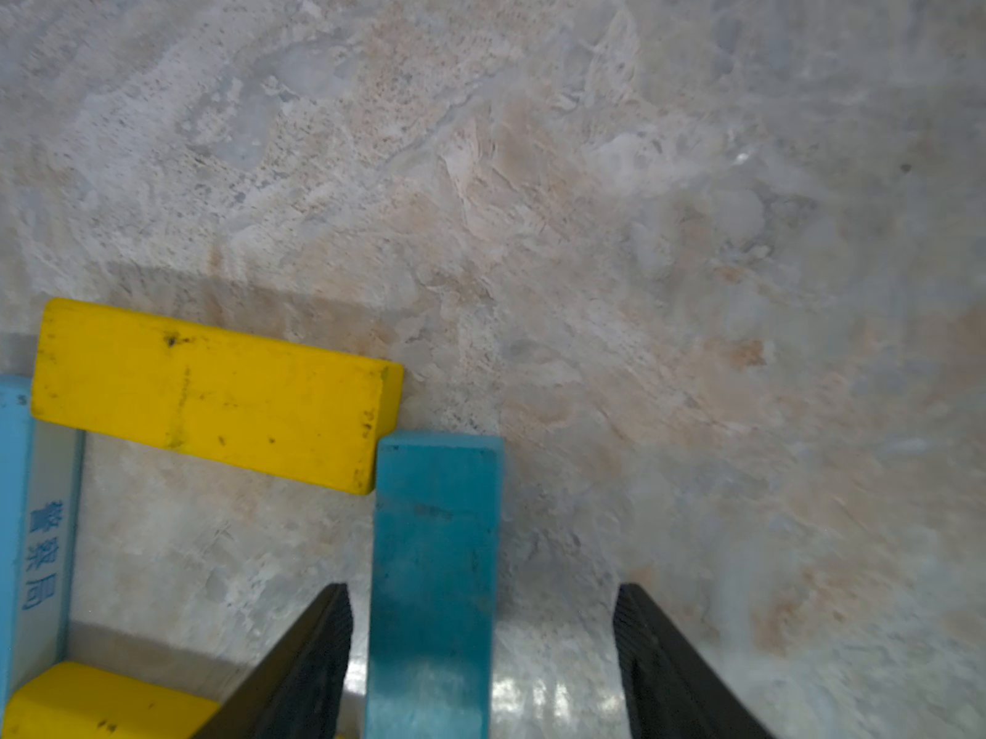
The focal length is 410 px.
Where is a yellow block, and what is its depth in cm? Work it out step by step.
Pixel: (260, 404)
Opposite edges: (202, 456), (227, 331)
Span in pixels = √((227 − 202)² + (456 − 331)²) = 127 px
True span ≈ 2.9 cm
Depth = focal length × true span ÷ span in pixels = 410 × 2.9 ÷ 127 = 9.4 cm
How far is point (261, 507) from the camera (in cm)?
11.5
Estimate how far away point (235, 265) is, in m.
0.115
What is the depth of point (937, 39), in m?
0.097
